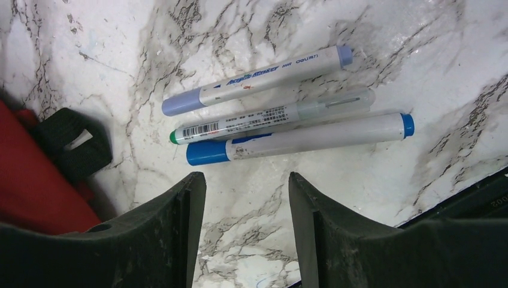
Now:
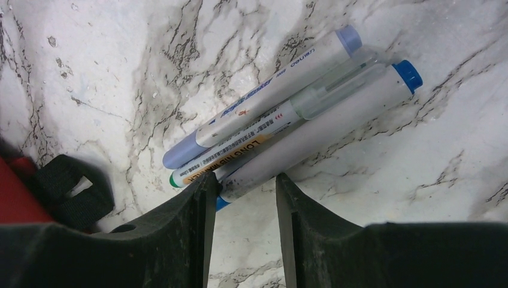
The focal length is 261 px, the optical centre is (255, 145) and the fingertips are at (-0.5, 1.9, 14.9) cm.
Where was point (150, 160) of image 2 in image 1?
[150, 114]
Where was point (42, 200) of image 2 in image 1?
[44, 150]
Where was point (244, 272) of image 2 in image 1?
[228, 221]
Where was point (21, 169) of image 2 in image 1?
[25, 121]
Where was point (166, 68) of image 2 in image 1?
[170, 28]
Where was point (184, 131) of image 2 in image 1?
[183, 86]
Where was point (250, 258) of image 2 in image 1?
[235, 207]
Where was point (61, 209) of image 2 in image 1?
[62, 159]
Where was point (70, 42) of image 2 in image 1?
[83, 0]
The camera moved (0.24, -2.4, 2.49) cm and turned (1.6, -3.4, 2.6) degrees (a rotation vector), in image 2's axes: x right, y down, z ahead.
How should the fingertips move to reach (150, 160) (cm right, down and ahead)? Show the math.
Match in image 1: (150, 114)
Lens distortion: small
Corrected for the turn = (150, 114) rotated by (-1.6, 3.4, -2.6) degrees = (167, 126)
Parallax in y = 126 - 160 = -34 px
Pixels from centre = 126 - 145 = -19 px
Depth = (focal length · move down - pixels from centre · move ahead) / parallax = (261 · (-2.4) - (-19) · 2.49) / (-34) = (-626.4 - (-47.31)) / (-34) = -579.09 / (-34) = 17.0 cm
Right of the camera = (x - centre x) · depth / focal length = (150 - 255) · 17.0 / 261 = -6.8 cm
Down from the camera = (y - centre y) · depth / focal length = (160 - 145) · 17.0 / 261 = 1.0 cm
Offset = (right, down, depth) - fingertips = (-6.8, 1.0, 17.0) - (-0.5, 1.9, 14.9) = (-6.3, -0.9, 2.1) cm
Would the fingertips close on that exact spot? no
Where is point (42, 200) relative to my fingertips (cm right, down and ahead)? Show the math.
Match in image 1: (44, 150)
Lens distortion: small
Corrected for the turn = (44, 150) rotated by (-1.6, 3.4, -2.6) degrees = (69, 166)
Parallax in y = 166 - 200 = -34 px
Pixels from centre = 166 - 145 = 21 px
Depth = (focal length · move down - pixels from centre · move ahead) / parallax = (261 · (-2.4) - 21 · 2.49) / (-34) = (-626.4 - 52.29) / (-34) = -678.69 / (-34) = 20.0 cm
Right of the camera ≈ -16.7 cm
Down from the camera ≈ 4.3 cm
Offset = (right, down, depth) - fingertips = (-16.7, 4.3, 20.0) - (-0.5, 1.9, 14.9) = (-16.2, 2.4, 5.1) cm
Would the fingertips close on that exact spot? no
